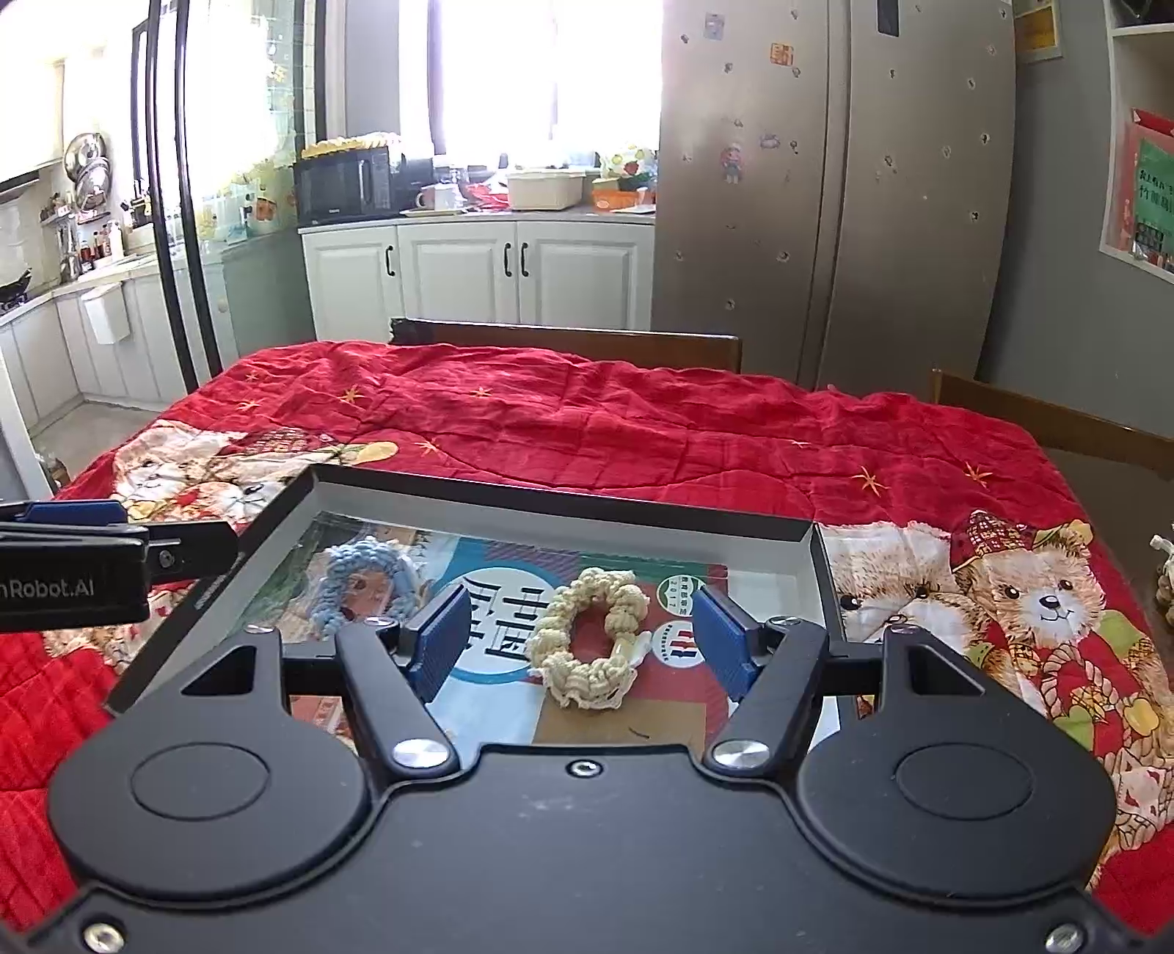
The true width of the cream scrunchie is 5 centimeters.
The cream scrunchie is at a depth of 22 centimeters.
